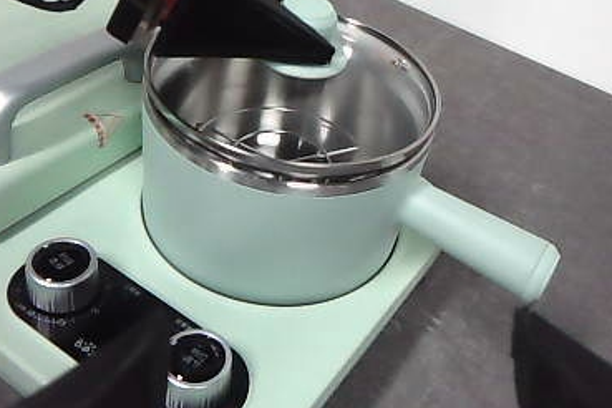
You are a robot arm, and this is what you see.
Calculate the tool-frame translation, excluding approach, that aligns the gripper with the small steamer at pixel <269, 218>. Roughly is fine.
left: 1 inch, down: 3 inches
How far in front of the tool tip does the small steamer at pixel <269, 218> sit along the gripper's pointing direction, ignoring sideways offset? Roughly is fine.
roughly 8 inches
